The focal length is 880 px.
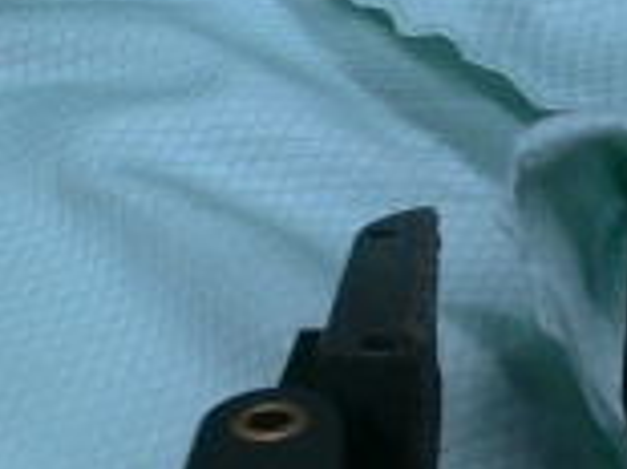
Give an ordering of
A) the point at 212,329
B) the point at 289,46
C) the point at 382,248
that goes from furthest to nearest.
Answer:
1. the point at 289,46
2. the point at 212,329
3. the point at 382,248

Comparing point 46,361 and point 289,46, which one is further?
point 289,46

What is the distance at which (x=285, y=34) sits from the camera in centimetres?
17.8

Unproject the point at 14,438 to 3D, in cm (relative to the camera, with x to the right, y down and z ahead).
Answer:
(-4.5, 3.2, 14.5)

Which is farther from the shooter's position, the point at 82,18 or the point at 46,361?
the point at 82,18

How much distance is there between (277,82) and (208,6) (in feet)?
0.093

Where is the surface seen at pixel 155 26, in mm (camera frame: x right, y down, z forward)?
(-30, -41, 182)

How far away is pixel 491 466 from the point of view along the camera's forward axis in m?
0.121

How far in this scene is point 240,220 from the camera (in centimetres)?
15.7

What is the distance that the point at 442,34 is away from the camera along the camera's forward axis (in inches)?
6.43

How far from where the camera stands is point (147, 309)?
0.153 metres

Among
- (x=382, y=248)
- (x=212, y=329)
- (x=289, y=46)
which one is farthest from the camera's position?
(x=289, y=46)

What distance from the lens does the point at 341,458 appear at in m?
0.066

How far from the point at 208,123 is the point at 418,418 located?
0.336 ft

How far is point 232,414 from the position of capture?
0.238 ft

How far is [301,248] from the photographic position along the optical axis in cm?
14.9

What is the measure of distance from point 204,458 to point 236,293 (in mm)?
82

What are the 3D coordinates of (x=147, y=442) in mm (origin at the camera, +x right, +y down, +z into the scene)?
(-25, 32, 140)

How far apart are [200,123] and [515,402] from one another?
0.080 meters

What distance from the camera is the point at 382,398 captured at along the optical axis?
0.074 meters

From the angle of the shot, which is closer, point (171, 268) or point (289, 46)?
point (171, 268)

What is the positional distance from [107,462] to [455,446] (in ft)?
0.176
